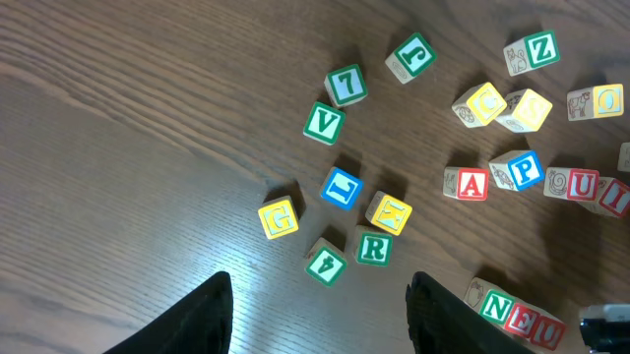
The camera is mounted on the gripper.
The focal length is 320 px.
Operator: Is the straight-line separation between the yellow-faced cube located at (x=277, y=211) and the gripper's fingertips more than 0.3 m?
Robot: no
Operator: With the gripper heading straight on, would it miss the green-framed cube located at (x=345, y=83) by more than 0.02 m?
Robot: yes
